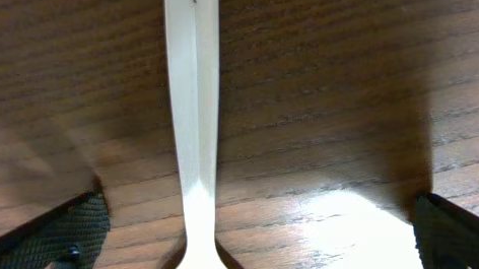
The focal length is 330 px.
Looking at the wrist feed, should the fingers be moved up or down to point at the spoon near [194, 31]?

up

What depth would a depth sensor at the camera report for the spoon near [194, 31]?

7.6 centimeters

left or right of the jaws: the spoon near [194, 31]

left

